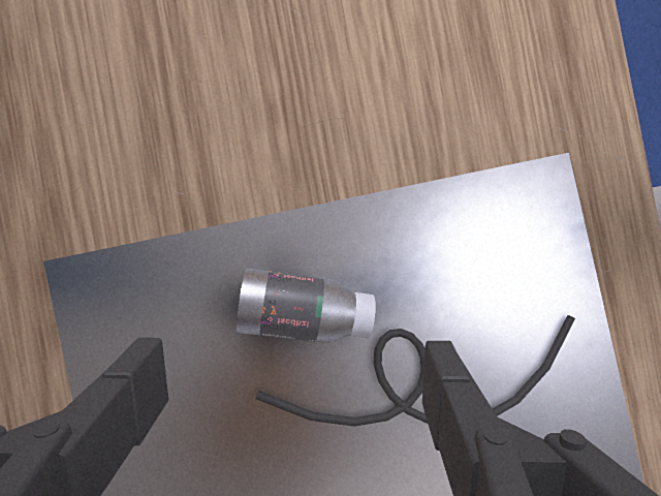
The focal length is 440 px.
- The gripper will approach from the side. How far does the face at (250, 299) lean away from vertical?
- 82 deg.
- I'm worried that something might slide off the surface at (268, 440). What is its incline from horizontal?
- 0 deg.
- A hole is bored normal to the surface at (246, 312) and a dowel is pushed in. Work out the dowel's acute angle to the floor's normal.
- 15 deg.
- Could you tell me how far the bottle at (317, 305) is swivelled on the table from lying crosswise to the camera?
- 8 deg.
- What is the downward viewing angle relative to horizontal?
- 84 deg.
